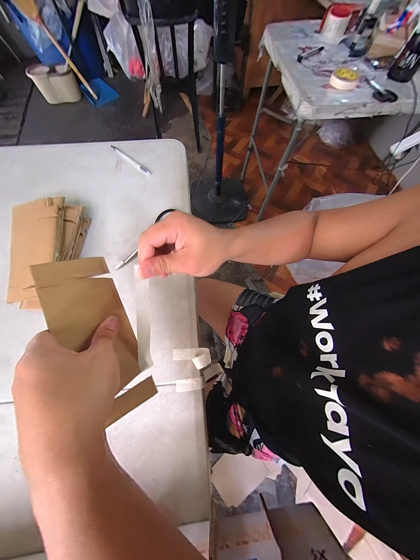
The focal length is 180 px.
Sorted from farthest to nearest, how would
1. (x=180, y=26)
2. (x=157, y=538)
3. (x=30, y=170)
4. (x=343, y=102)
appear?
(x=180, y=26)
(x=343, y=102)
(x=30, y=170)
(x=157, y=538)

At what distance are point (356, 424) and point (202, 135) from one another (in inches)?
85.10

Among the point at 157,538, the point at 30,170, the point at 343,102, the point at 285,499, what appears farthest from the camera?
the point at 285,499

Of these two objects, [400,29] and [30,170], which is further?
[400,29]

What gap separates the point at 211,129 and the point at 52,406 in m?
2.30

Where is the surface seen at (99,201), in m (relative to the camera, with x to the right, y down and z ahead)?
(-0.264, -0.189, 0.422)

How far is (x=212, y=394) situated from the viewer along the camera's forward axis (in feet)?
1.64

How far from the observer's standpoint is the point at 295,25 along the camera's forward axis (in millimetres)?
754

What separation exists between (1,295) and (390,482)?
59.1 cm

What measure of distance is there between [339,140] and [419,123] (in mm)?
682

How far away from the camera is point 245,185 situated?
150.3 cm

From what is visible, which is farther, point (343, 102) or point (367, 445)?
point (343, 102)

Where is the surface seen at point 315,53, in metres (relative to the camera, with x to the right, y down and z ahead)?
(0.412, -0.881, 0.685)

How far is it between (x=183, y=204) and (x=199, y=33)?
5.094 feet

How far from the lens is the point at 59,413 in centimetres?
11.9

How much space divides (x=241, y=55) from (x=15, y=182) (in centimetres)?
191.8

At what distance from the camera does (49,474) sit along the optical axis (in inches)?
4.07

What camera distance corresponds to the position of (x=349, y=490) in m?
0.15

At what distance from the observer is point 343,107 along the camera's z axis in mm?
593

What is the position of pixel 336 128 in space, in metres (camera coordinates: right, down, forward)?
(1.128, -1.349, 1.574)

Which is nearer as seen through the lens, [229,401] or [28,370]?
[28,370]

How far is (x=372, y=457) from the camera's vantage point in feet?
0.47

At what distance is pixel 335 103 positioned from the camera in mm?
588
